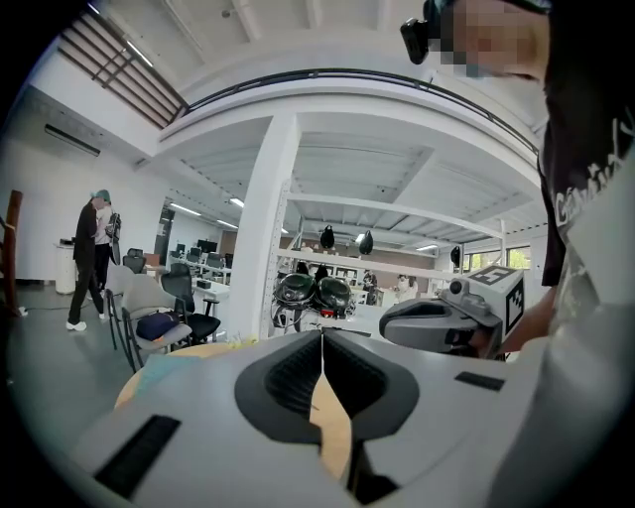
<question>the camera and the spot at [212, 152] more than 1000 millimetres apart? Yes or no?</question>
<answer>yes</answer>
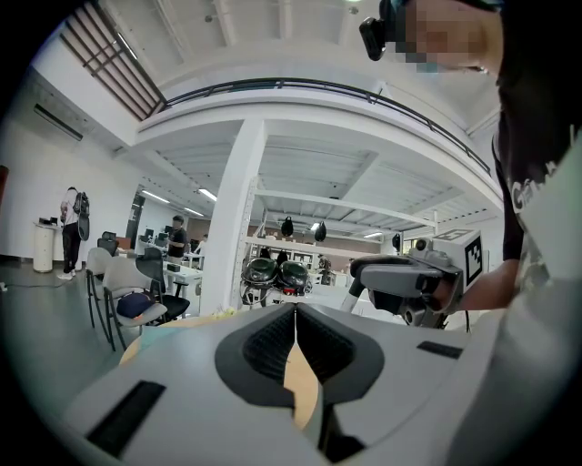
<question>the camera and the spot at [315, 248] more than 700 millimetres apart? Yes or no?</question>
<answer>yes</answer>
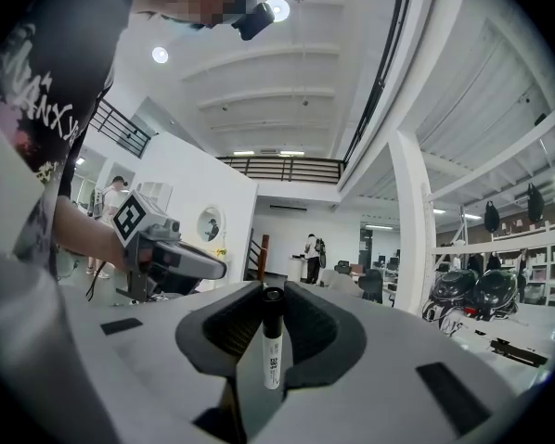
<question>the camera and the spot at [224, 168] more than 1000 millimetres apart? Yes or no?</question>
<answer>yes</answer>
